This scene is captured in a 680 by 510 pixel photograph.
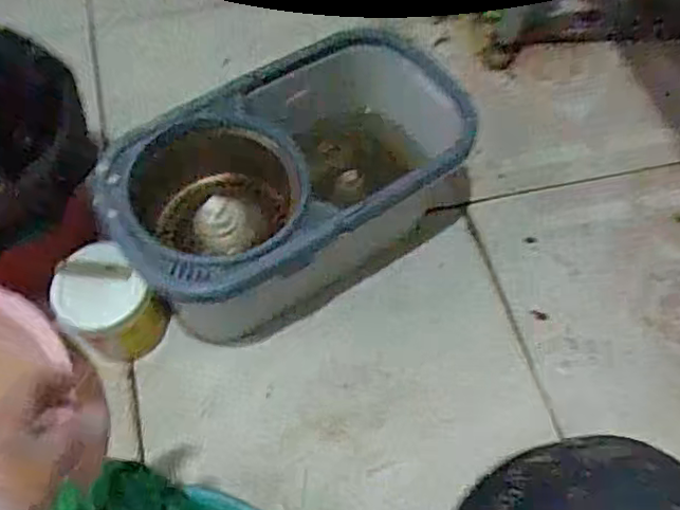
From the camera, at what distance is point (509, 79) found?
1.10 meters

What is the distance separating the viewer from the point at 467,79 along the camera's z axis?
43.18 inches

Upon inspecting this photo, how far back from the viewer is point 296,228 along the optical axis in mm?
724

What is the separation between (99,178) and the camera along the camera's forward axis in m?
0.71

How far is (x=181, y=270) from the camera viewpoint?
0.68 m

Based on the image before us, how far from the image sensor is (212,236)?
76.4 centimetres

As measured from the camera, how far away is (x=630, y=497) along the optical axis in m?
0.35

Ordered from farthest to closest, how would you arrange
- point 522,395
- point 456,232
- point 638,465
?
1. point 456,232
2. point 522,395
3. point 638,465

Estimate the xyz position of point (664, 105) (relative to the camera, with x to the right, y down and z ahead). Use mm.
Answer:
(509, -235, 1068)

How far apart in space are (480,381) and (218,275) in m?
0.37

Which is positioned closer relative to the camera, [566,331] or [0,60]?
[0,60]

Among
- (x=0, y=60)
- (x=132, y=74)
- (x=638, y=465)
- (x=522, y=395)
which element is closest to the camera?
(x=638, y=465)

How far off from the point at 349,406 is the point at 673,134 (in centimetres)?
68.0

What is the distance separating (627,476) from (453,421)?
45.9cm

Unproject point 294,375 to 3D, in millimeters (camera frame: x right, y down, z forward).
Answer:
(-58, 151, 835)

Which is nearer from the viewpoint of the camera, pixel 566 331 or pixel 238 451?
pixel 238 451

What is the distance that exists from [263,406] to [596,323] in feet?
1.50

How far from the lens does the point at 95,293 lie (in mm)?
756

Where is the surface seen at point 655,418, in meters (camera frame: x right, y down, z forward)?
(0.396, 0.206, 0.857)

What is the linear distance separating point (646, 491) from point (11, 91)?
29.07 inches

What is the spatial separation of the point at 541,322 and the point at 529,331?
0.083 feet

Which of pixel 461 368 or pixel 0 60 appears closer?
pixel 0 60

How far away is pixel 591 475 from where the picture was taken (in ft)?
1.22
